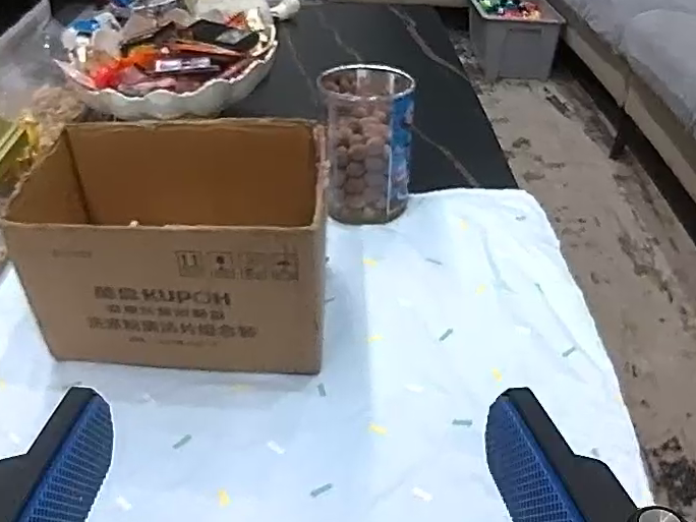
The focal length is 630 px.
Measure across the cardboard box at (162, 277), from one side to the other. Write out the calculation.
Actual size ≈ 20.3 cm
Edge pixels: (161, 365), (166, 122)
Size in pixels = √((166 - 161)² + (365 - 122)²) = 243 px
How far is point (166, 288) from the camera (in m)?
0.44
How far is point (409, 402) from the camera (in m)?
0.46
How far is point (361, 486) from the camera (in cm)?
40.4
